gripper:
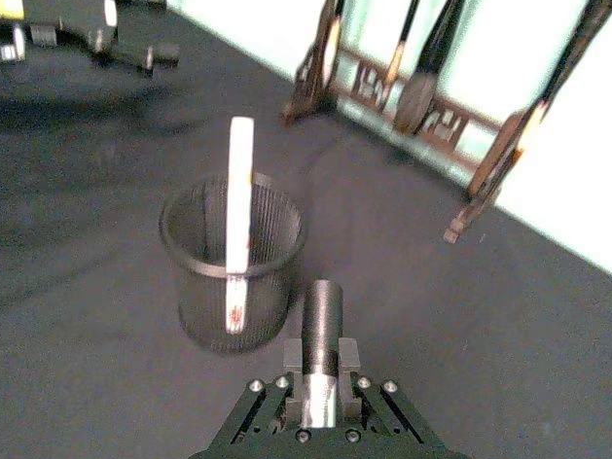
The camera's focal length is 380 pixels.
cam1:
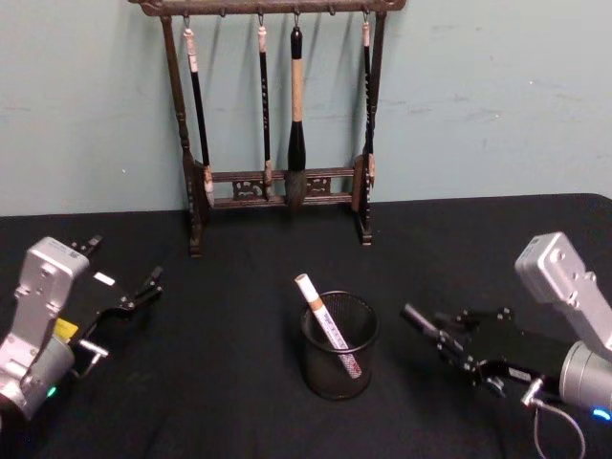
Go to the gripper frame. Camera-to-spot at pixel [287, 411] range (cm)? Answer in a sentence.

The spot at pixel [287, 411] sits about 13.3 centimeters away.

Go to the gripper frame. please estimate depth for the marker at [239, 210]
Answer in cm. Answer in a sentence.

That's 25.0 centimeters.

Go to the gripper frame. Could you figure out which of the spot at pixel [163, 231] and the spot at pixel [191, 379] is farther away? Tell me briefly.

The spot at pixel [191, 379], by depth.

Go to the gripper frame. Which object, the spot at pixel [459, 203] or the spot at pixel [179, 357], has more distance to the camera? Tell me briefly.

Probably the spot at pixel [459, 203].

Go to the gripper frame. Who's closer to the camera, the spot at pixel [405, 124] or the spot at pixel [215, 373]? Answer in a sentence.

The spot at pixel [215, 373] is closest.

